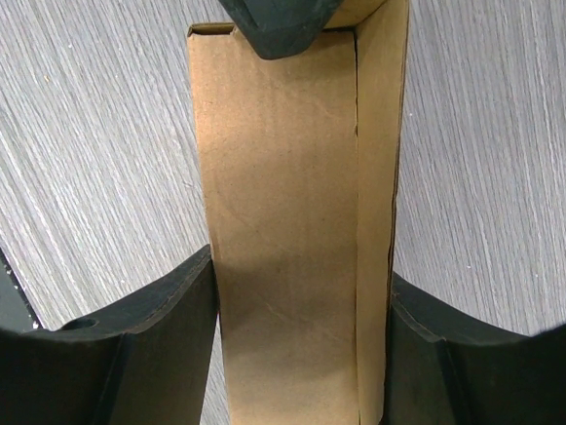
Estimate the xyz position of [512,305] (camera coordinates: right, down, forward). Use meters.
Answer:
(0.156, 0.063, 0.252)

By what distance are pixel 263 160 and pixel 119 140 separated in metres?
0.132

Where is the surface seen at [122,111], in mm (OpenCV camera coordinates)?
(-87, -55, 209)

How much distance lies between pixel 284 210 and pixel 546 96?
0.638 ft

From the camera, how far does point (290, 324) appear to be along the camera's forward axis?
13.0cm

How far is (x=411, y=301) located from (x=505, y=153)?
7.02 inches

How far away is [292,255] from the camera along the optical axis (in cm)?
12.3

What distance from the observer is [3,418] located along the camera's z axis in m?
0.043

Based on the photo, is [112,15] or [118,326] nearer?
[118,326]

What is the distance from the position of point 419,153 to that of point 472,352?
18.8cm

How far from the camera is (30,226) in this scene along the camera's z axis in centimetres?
22.3

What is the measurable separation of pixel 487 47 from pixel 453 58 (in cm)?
2.0

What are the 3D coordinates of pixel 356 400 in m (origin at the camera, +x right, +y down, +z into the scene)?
(0.027, 0.069, 0.138)

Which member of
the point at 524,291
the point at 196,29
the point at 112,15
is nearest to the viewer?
the point at 196,29

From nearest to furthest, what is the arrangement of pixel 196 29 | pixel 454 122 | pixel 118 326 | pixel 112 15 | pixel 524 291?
1. pixel 118 326
2. pixel 196 29
3. pixel 112 15
4. pixel 454 122
5. pixel 524 291

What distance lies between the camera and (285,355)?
13.3 cm

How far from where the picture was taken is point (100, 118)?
209mm

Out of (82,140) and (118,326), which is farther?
(82,140)

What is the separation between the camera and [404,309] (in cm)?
8.7

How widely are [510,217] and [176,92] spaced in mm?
215

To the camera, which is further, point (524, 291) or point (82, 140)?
point (524, 291)

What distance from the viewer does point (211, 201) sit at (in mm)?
119

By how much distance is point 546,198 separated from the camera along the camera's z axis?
233 mm
